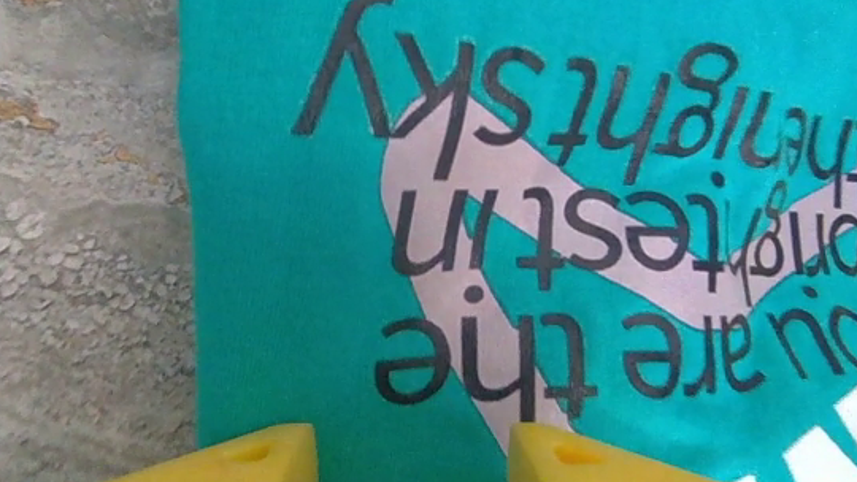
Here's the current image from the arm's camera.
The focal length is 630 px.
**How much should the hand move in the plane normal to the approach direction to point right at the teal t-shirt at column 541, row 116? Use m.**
right 0.02 m and up 0.04 m

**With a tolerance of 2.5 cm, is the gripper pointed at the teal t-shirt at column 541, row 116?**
nope

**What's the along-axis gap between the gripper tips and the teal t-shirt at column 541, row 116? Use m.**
around 0.04 m

